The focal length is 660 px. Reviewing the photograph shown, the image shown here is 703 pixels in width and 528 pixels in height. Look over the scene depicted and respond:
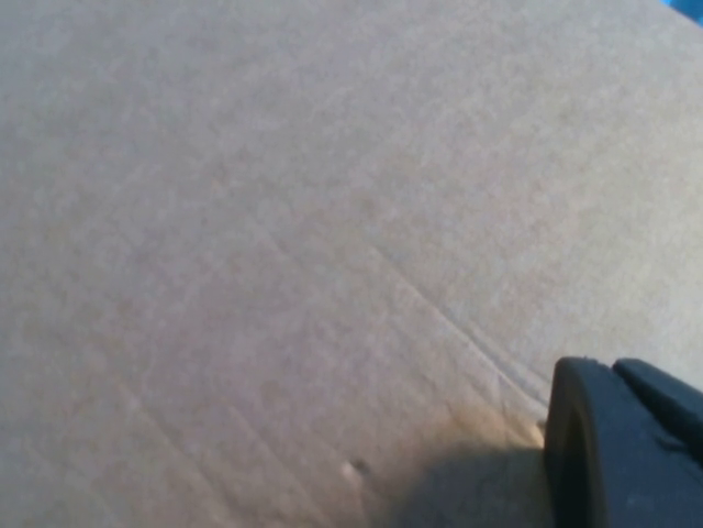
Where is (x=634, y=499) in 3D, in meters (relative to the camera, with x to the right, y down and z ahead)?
(0.030, 0.024, 0.070)

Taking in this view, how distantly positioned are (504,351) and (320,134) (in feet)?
0.206

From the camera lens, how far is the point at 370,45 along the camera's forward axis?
0.540 ft

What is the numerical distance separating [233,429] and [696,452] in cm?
7.0

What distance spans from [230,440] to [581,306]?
0.243 feet

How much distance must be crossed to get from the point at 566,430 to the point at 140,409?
7.0cm

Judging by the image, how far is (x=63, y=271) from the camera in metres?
0.126

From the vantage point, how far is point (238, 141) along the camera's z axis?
14.6cm

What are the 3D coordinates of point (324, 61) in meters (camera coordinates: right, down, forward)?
(-0.005, -0.051, 0.160)

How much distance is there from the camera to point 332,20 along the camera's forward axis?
0.547 ft

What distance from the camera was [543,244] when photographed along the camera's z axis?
14.2 cm

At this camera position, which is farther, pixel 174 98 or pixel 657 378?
pixel 174 98

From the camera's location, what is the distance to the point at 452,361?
126 mm

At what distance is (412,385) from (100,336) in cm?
5.7

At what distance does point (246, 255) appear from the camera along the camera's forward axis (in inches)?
5.21

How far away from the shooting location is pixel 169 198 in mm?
137

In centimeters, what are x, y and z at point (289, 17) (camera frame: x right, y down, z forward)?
(-1.4, -6.3, 16.5)

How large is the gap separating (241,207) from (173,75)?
0.040 metres

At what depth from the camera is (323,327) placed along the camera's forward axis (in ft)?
0.416

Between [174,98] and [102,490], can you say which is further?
[174,98]
